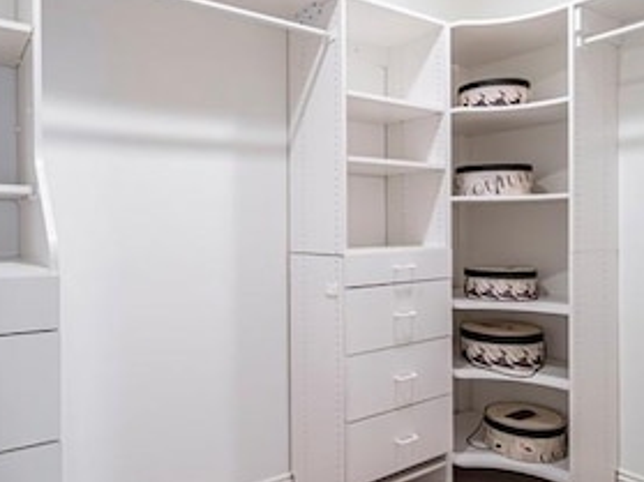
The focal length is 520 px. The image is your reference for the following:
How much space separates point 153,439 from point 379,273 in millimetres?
1018

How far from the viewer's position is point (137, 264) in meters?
1.81

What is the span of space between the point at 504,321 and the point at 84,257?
1928 mm

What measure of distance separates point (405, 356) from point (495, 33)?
1.41 meters

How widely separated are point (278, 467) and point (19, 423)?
4.12ft

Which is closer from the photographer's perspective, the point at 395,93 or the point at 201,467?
the point at 201,467

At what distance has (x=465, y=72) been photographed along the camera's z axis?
2688mm

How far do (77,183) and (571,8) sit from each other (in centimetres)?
192

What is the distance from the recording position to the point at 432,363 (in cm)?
215

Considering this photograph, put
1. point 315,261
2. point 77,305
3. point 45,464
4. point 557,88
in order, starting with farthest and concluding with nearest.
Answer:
point 557,88 → point 315,261 → point 77,305 → point 45,464

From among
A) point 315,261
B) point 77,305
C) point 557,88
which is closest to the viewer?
point 77,305

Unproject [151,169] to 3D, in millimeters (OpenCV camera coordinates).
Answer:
(-624, -261, 1828)

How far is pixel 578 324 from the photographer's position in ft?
6.77

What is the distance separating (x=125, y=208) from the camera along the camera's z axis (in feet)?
5.83

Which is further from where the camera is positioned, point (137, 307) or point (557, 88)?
point (557, 88)

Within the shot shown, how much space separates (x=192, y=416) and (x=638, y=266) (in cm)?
188

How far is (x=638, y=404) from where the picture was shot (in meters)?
2.22

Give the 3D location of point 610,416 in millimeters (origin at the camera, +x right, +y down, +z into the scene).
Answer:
(1181, 721, 2234)

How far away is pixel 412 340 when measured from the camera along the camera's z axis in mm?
2070

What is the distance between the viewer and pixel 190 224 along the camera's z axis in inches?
75.7

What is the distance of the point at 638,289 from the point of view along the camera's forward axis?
220 centimetres

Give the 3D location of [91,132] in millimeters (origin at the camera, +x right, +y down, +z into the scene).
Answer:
(-785, -368, 1694)

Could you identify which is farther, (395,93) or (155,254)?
(395,93)
